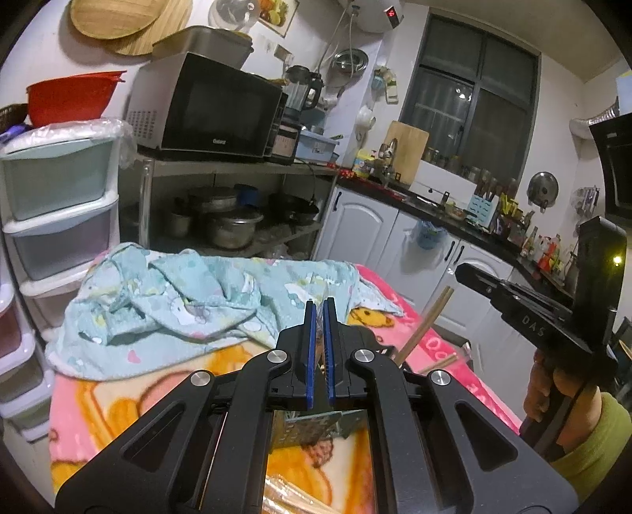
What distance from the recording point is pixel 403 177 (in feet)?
5.762

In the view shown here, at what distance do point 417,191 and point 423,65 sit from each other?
1.204m

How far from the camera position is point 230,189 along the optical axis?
3.218 ft

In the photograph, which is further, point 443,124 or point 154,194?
point 443,124

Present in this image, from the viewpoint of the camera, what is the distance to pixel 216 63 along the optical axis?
441 millimetres

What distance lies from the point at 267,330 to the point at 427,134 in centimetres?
185.5

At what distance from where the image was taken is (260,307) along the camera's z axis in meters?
0.445

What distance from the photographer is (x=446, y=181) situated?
164.2 centimetres

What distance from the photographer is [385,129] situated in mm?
1741

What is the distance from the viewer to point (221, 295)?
15.41 inches

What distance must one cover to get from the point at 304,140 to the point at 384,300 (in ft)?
2.745

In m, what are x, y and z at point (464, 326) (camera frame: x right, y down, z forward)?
(0.985, 0.491, 1.344)

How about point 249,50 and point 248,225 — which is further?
point 248,225

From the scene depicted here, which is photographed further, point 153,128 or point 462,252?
point 462,252

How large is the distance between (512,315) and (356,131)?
1827 millimetres

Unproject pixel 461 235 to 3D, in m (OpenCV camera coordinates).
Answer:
(0.836, -0.094, 1.221)

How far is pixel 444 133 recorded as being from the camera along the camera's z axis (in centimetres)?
167.0

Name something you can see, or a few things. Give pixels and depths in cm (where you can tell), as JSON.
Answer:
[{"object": "crumpled light-blue cloth", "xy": [190, 301], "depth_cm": 38.3}, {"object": "wooden chopstick", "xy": [320, 358]}, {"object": "dark mesh utensil basket", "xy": [312, 429]}]
